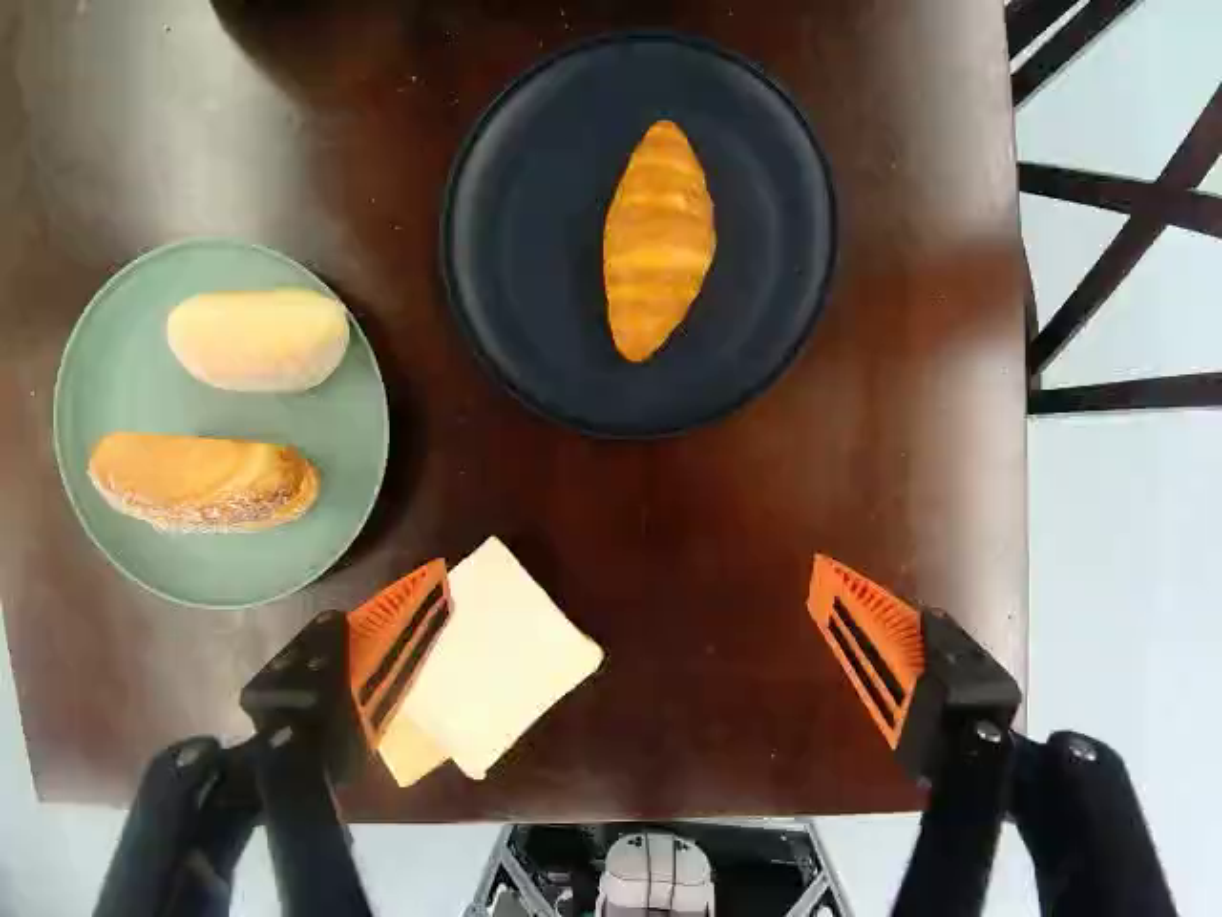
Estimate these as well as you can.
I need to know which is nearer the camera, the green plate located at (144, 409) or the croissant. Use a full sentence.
Out of the green plate located at (144, 409) and the croissant, closest to the camera is the croissant.
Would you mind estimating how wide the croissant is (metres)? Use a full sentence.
The real-world width of the croissant is close to 0.066 m.
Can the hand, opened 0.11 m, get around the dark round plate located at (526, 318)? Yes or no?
No.
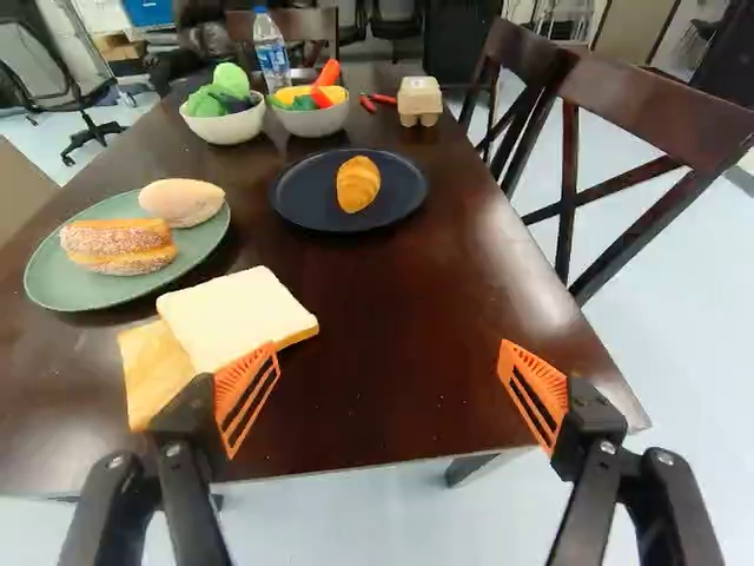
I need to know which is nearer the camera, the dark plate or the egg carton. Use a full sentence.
Out of the dark plate and the egg carton, closest to the camera is the dark plate.
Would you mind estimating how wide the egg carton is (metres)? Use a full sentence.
The real-world width of the egg carton is close to 0.098 m.
